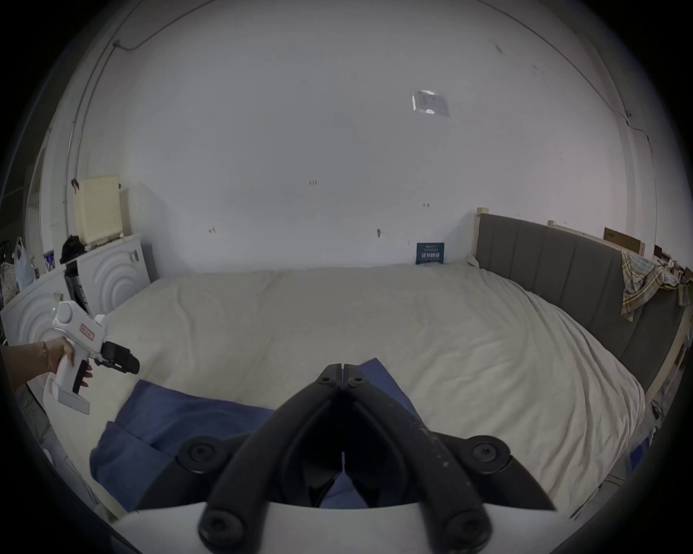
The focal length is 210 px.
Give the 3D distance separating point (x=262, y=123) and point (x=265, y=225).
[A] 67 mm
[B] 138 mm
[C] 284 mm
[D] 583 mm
[D]
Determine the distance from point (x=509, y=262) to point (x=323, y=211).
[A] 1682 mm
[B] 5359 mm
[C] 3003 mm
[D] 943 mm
[D]
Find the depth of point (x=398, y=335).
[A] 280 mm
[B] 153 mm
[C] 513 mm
[C]
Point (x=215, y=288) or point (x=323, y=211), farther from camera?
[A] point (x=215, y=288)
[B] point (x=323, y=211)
[B]
